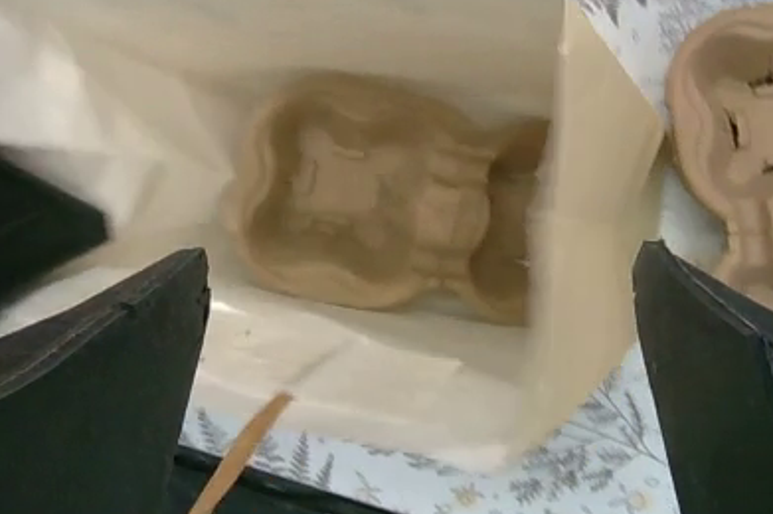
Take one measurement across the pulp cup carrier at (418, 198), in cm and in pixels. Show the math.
Actual size ≈ 14.9 cm
Edge pixels: (236, 177), (529, 212)
Size in pixels = √((529 - 236)² + (212 - 177)²) = 295 px
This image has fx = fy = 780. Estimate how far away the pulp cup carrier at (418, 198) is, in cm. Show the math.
Depth = focal length · actual size / size in pixels = 780 · 14.9 / 295 = 39.4 cm
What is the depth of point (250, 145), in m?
0.37
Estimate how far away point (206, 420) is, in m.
0.50
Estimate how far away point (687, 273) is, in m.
0.13
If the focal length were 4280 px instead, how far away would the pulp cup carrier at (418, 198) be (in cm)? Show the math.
Depth = focal length · actual size / size in pixels = 4280 · 14.9 / 295 = 216.2 cm
